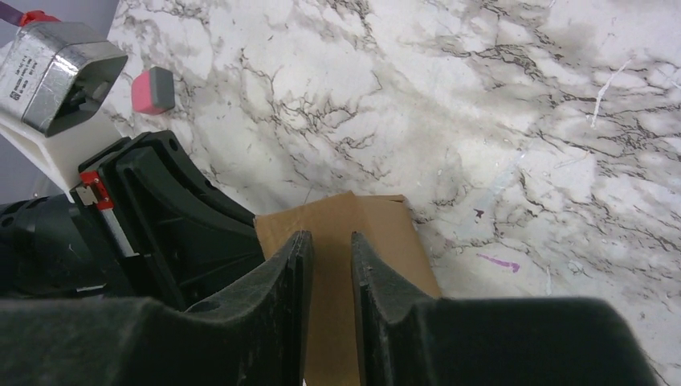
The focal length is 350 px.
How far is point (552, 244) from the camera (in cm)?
21.0
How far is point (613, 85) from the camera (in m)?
0.197
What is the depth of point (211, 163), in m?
0.358
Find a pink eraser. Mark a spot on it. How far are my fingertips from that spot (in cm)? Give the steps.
Where the fingertips would meet: pixel (330, 239), depth ≈ 14.9 cm
Pink eraser: pixel (152, 84), depth ≈ 37.3 cm
Forward = object depth − fingertip depth = 37.3 − 14.9 = 22.4 cm
Right of the fingertips ≈ -20.0 cm
Down from the fingertips ≈ -13.8 cm
Straight-line distance = √(forward² + right² + down²) = √(22.4² + (-20.0)² + (-13.8)²) = 33.0 cm
